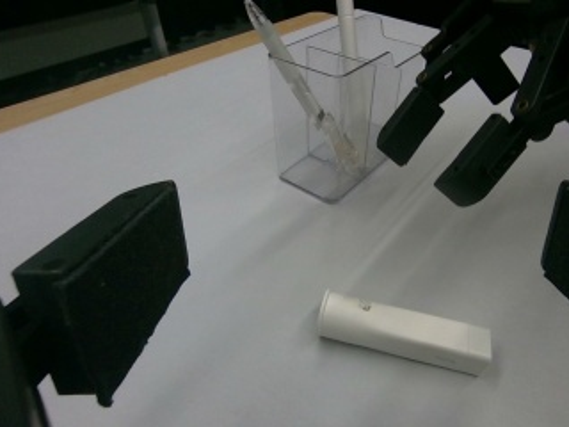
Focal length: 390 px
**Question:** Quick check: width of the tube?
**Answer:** approx. 2.4 cm

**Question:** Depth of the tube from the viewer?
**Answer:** approx. 19.7 cm

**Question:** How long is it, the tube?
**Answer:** approx. 8.9 cm

